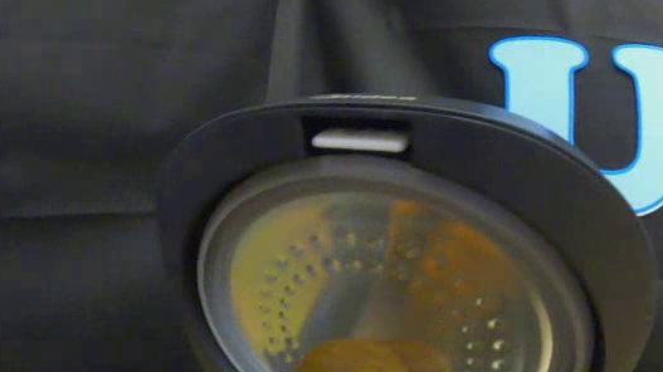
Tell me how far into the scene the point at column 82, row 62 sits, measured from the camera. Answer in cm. 74.9 centimeters
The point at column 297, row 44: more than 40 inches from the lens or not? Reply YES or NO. NO
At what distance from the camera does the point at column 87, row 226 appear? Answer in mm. 775 millimeters
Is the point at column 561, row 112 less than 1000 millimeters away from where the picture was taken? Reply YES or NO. YES
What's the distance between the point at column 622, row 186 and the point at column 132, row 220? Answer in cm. 95.7 centimeters
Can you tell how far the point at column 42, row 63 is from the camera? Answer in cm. 68.3 centimeters
